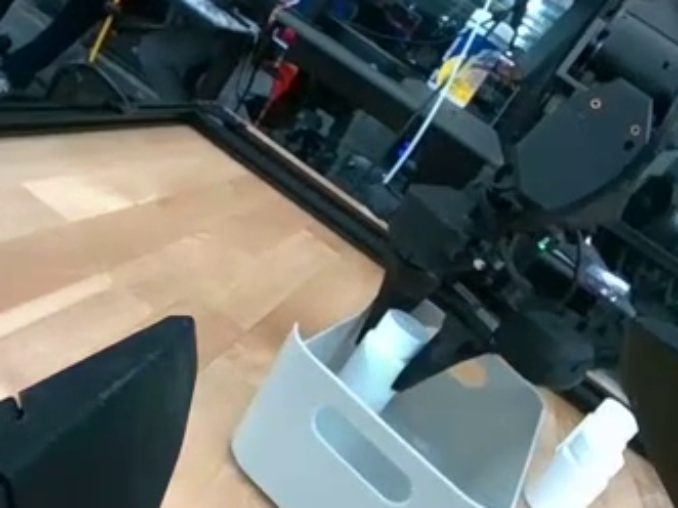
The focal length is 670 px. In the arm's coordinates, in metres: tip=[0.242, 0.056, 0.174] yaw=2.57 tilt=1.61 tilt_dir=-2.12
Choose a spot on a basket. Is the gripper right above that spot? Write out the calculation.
Basket: at (369, 466)
Going straight down, the gripper lands: below the image
Gap right in the image ~ 0.097 m
Gap up in the image ~ 0.184 m
Image right, in the arm's axes = (cos(yaw), sin(yaw)) = (cos(2.57), sin(2.57)) = (-0.841, 0.541)
Image up, in the arm's axes = (-sin(yaw), cos(yaw)) = (-0.541, -0.841)
Move = gap right * image right + gap up * image up = 0.097 * (-0.841, 0.541) + 0.184 * (-0.541, -0.841) = (-0.181, -0.102) m
New position = tip + move = (0.242, 0.056) + (-0.181, -0.102) = (0.061, -0.046) m
Distance to move = sqrt((-0.181)**2 + (-0.102)**2) = 0.208 m
Lined up (within 0.02 m)? 0.208 >= 0.02, so no
